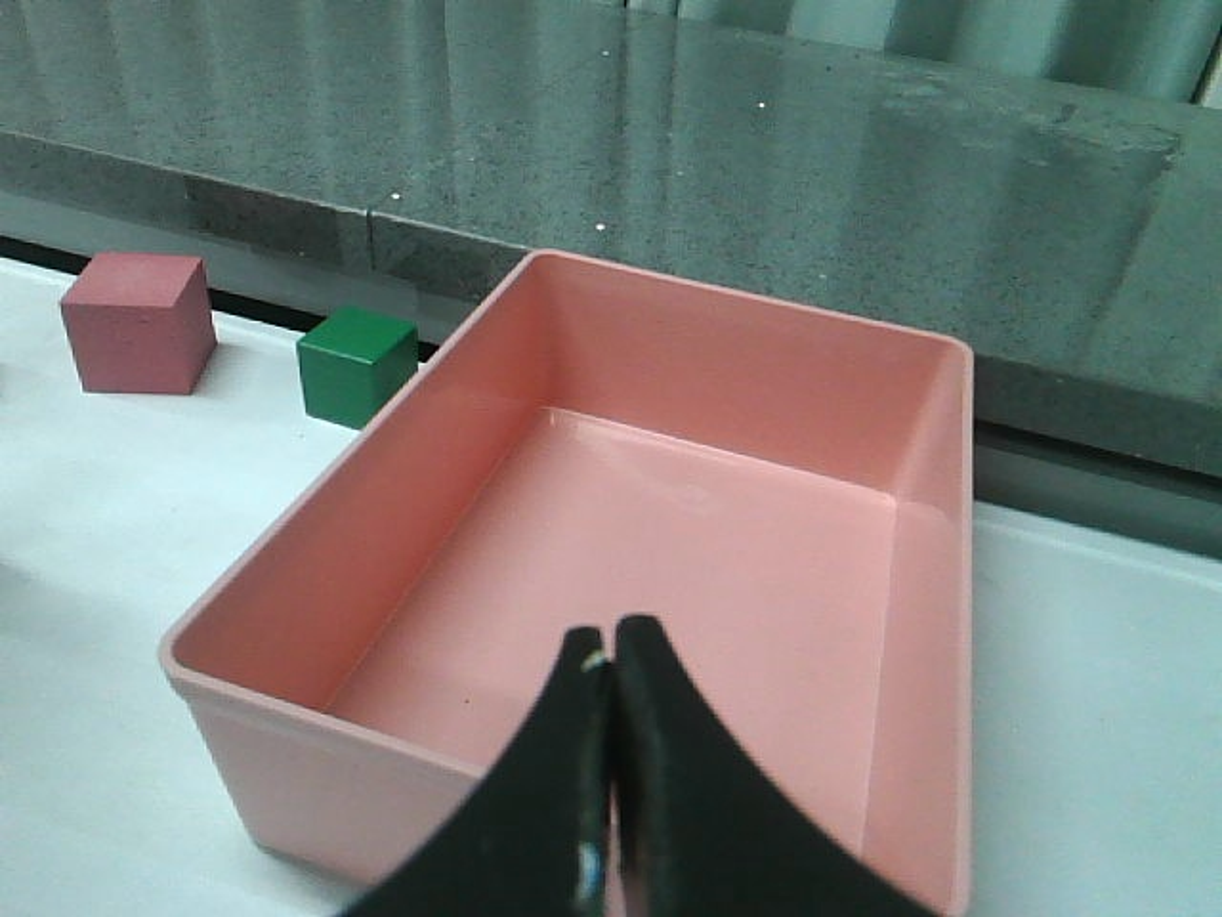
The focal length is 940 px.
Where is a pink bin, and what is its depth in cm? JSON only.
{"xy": [736, 467], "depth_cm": 53.7}
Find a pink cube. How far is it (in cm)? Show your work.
Position in the image: (138, 314)
Endpoints: (138, 255), (138, 390)
Size in pixels = 390 - 255 = 135 px
Physical size ≈ 8.0 cm
Depth = focal length * physical size / size in pixels = 940 * 8.0 / 135 = 55.7 cm
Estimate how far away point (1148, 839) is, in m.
0.376
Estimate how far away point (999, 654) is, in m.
0.448
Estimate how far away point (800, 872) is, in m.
0.064
